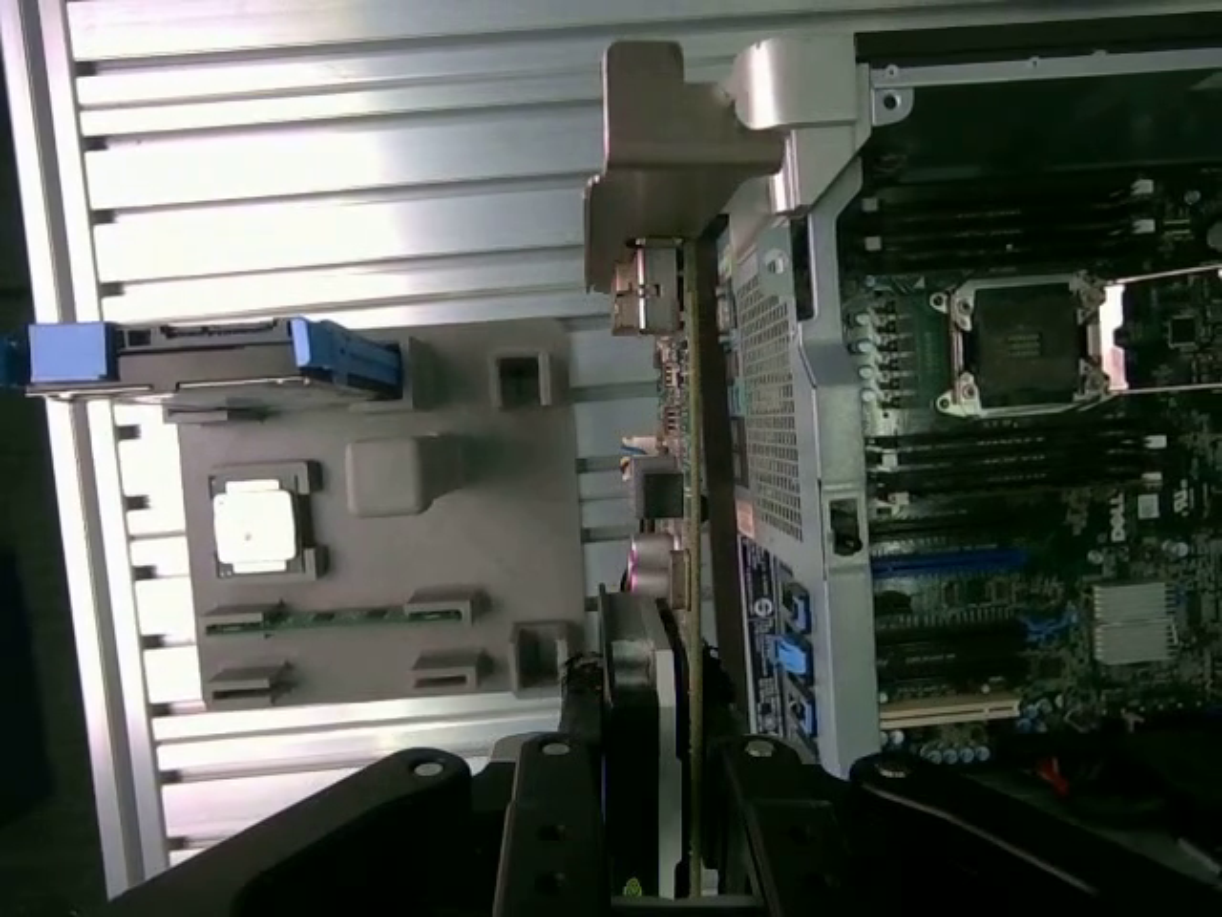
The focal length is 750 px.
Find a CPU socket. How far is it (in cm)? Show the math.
Location: (1024, 358)
Edge pixels: (1016, 277), (1024, 413)
Span in pixels = √((1024 − 1016)² + (413 − 277)²) = 136 px
Actual span ≈ 7.4 cm
Distance from the camera = focal length × actual span ÷ span in pixels = 750 × 7.4 ÷ 136 = 40.8 cm
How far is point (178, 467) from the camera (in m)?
0.42
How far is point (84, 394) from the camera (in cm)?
27.1
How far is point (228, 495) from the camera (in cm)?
40.1
